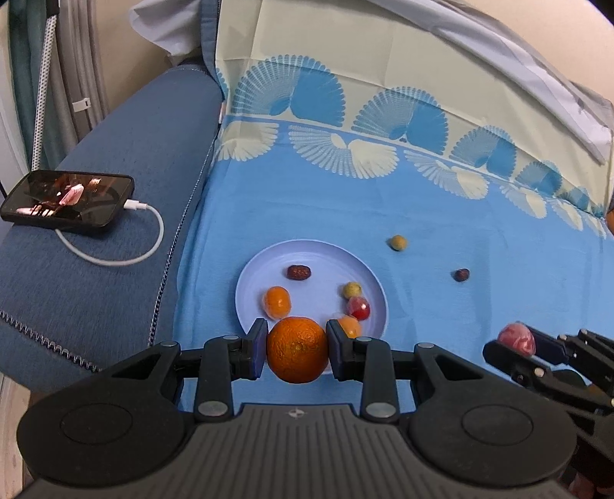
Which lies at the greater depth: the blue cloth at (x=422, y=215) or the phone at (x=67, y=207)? the blue cloth
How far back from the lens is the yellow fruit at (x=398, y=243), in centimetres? about 46.9 cm
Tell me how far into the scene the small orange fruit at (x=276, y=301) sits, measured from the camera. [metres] about 0.343 m
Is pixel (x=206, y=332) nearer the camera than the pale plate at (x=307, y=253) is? yes
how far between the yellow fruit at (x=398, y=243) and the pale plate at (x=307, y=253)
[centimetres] about 16.6 cm
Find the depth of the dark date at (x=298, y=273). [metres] about 0.389 m
